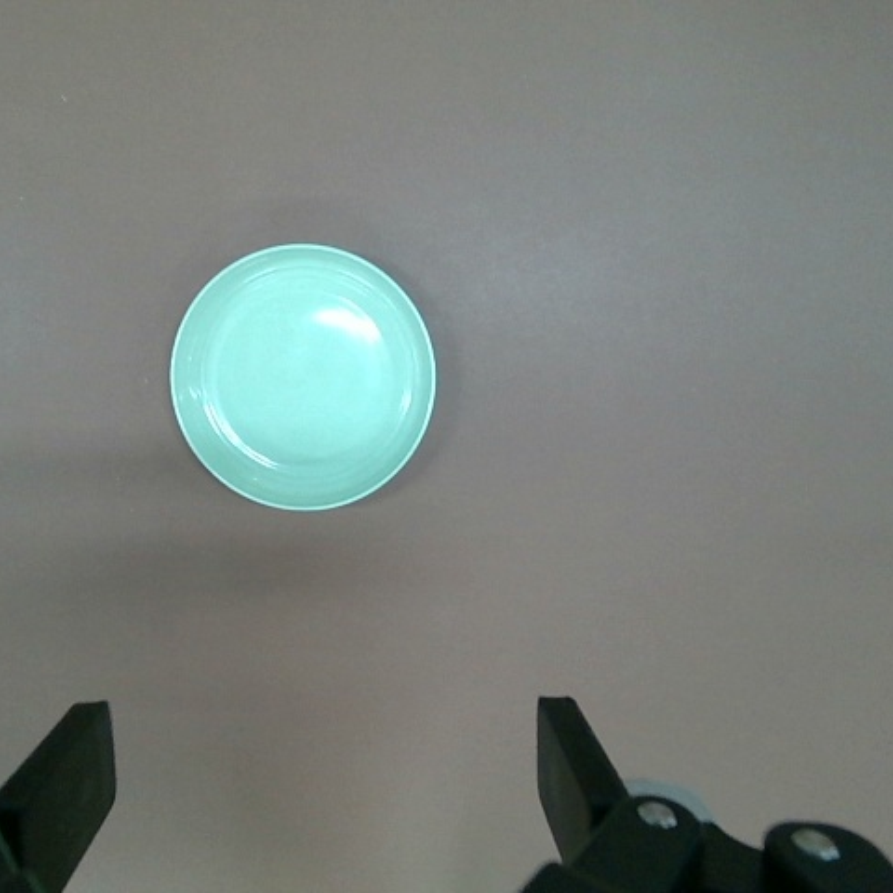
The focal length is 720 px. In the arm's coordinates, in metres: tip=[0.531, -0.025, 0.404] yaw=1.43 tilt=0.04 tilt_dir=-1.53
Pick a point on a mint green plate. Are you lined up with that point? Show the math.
Mint green plate: pixel (304, 358)
Where the gripper would land: (375, 464)
Error right in the picture ≈ -0.054 m
Error up in the picture ≈ 0.081 m
Picture right, in the arm's axes = (cos(yaw), sin(yaw)) = (cos(1.43), sin(1.43)) = (0.140, 0.990)
Picture up, in the arm's axes = (-sin(yaw), cos(yaw)) = (-0.990, 0.140)
Move = error right · picture right + error up · picture up = -0.054 · (0.140, 0.990) + 0.081 · (-0.990, 0.140) = (-0.088, -0.042) m
New position = tip + move = (0.531, -0.025) + (-0.088, -0.042) = (0.443, -0.067) m
Distance to move = √((-0.088)² + (-0.042)²) = 0.098 m
Lined up (within 0.02 m)? 0.098 ≥ 0.02, so no
